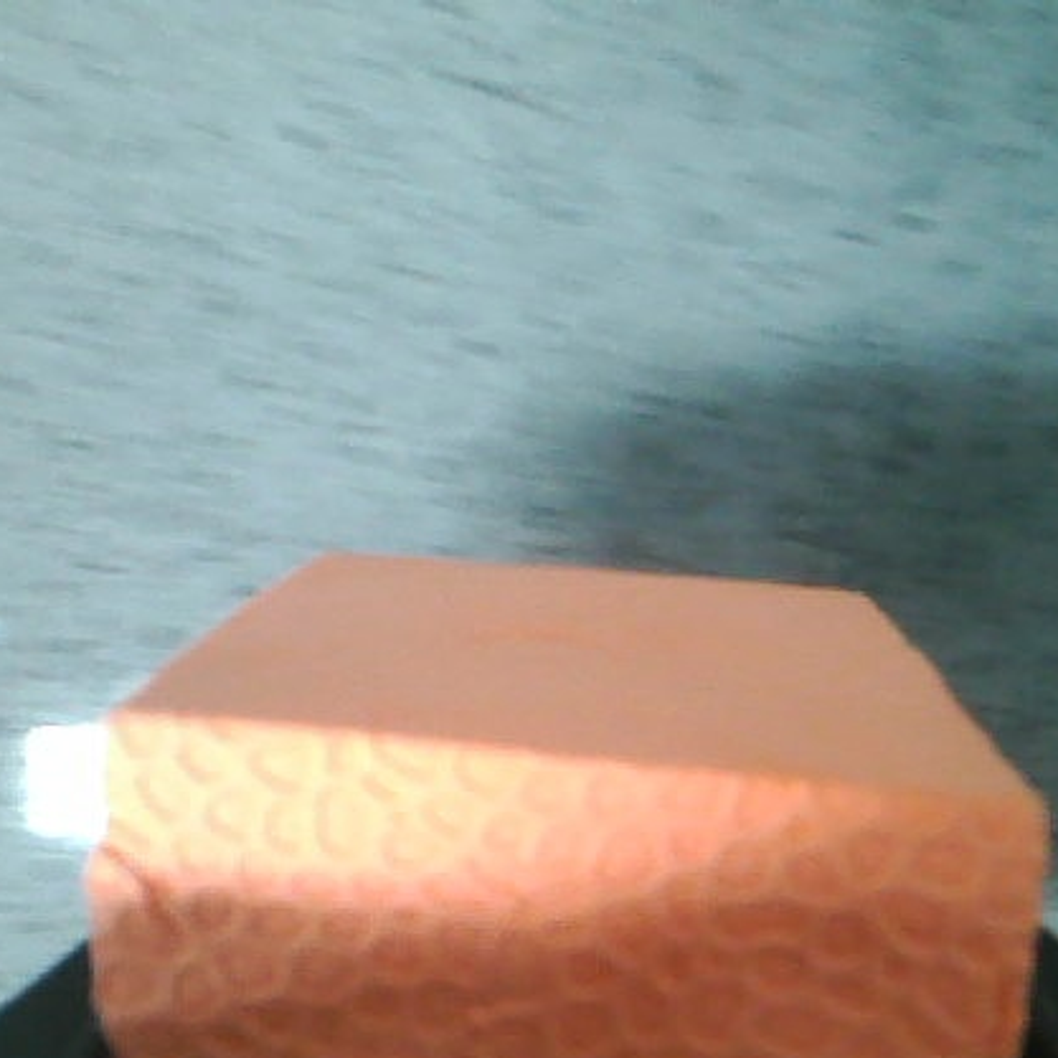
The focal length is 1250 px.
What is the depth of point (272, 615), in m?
0.103
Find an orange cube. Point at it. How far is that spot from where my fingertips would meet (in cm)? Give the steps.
Where the fingertips would meet: at (579, 922), depth ≈ 11.7 cm
Orange cube: at (572, 861), depth ≈ 8.0 cm
Ahead = object depth − fingertip depth = 8.0 − 11.7 = -3.7 cm
Right of the fingertips ≈ -0.1 cm
Down from the fingertips ≈ -1.4 cm
Total distance = √(ahead² + right² + down²) = √((-3.7)² + (-0.1)² + (-1.4)²) = 4.0 cm
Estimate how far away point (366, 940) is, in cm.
8.1
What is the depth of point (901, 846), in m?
0.077
